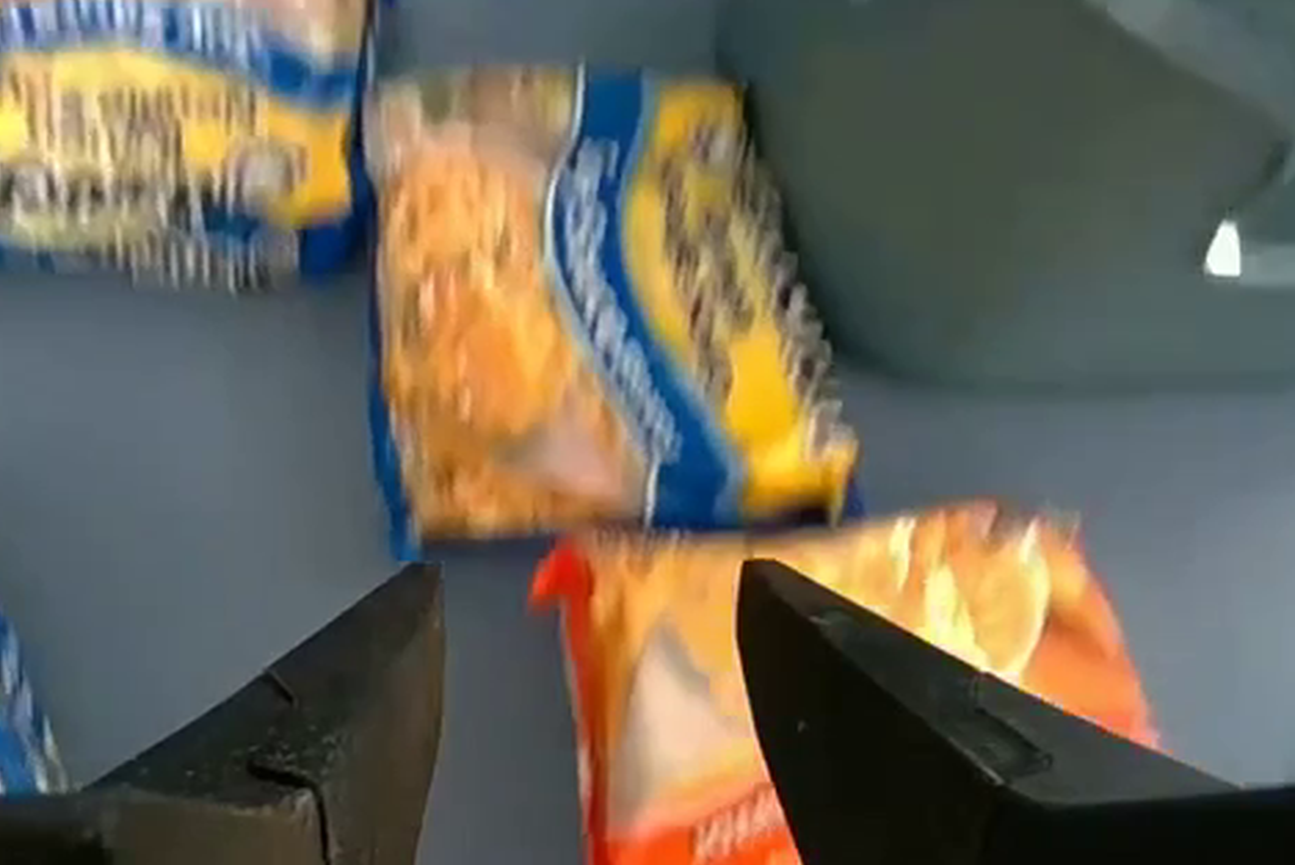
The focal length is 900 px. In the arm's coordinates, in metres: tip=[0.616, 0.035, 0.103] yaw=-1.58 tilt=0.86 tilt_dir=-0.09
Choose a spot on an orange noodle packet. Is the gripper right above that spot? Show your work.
Orange noodle packet: pixel (688, 744)
Going straight down, the gripper lands at: (539, 746)
Error right in the picture ≈ 0.023 m
Error up in the picture ≈ -0.005 m
Picture right, in the arm's axes = (cos(yaw), sin(yaw)) = (cos(-1.58), sin(-1.58)) = (-0.009, -1.000)
Picture up, in the arm's axes = (-sin(yaw), cos(yaw)) = (1.000, -0.009)
Move = error right × picture right + error up × picture up = 0.023 × (-0.009, -1.000) + (-0.005) × (1.000, -0.009) = (-0.005, -0.023) m
Goal = tip + move = (0.616, 0.035) + (-0.005, -0.023) = (0.611, 0.012) m
Length of the move = √((-0.005)² + (-0.023)²) = 0.024 m
Lined up (within 0.02 m)? 0.024 ≥ 0.02, so no
